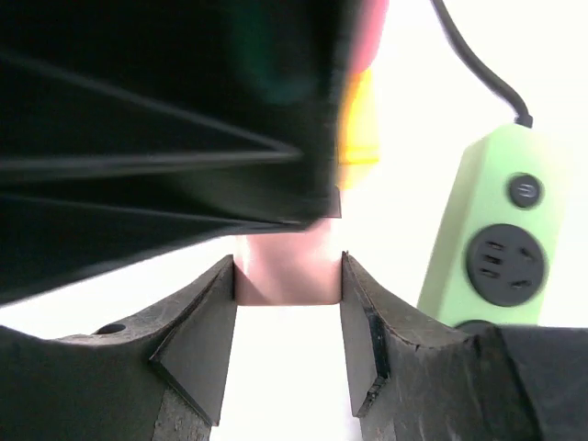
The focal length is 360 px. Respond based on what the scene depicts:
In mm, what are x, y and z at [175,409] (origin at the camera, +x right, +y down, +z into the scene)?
(-26, 40, 75)

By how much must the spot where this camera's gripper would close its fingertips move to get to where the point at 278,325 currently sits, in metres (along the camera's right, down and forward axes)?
(-0.006, 0.036, 0.034)

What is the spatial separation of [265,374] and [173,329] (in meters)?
0.118

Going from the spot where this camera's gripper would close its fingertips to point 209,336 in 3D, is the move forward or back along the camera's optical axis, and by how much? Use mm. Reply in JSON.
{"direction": "back", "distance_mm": 49}

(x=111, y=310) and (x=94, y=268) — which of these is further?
(x=111, y=310)

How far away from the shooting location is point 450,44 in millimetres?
204

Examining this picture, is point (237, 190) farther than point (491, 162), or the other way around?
point (491, 162)

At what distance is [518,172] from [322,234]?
103 mm

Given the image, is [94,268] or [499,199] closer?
[94,268]

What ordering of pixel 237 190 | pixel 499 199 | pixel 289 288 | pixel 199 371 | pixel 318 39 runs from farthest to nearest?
pixel 499 199 > pixel 289 288 > pixel 199 371 > pixel 237 190 > pixel 318 39

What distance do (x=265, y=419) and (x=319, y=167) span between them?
0.505ft

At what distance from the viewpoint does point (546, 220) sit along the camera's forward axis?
0.537ft

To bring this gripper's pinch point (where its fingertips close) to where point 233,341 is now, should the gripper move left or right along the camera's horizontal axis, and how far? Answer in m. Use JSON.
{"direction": "left", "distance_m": 0.029}

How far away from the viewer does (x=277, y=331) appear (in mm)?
183

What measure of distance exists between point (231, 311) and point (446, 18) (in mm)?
194

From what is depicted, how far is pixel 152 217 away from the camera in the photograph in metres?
0.061

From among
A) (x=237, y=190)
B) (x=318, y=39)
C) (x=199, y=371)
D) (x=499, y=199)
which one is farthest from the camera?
(x=499, y=199)

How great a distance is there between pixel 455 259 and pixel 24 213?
0.157 metres

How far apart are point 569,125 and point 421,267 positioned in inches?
4.64

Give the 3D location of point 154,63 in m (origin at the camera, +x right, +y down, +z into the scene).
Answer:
(-0.016, -0.017, 0.040)

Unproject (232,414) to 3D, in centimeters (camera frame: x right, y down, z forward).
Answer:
(-3.4, 9.7, 17.7)

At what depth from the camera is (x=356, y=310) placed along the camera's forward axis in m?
0.096

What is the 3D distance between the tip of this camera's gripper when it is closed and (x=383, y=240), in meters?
0.064

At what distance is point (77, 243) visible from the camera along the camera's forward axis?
0.165ft

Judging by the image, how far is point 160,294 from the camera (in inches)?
7.25

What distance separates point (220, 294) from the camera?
11.2 centimetres

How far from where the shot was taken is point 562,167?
16.7cm
